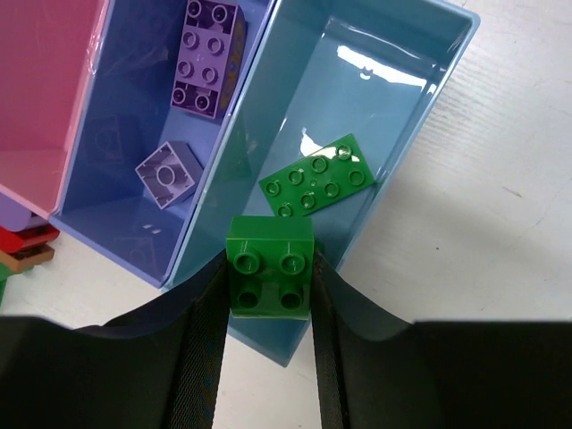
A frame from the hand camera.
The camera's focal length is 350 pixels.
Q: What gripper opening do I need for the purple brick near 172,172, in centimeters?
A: 3.7
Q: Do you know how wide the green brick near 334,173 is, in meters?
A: 0.032
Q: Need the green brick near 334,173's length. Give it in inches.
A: 2.5
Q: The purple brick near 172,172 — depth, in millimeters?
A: 224
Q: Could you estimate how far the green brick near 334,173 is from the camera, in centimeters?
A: 20.4
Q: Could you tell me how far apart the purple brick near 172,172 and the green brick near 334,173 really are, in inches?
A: 4.1
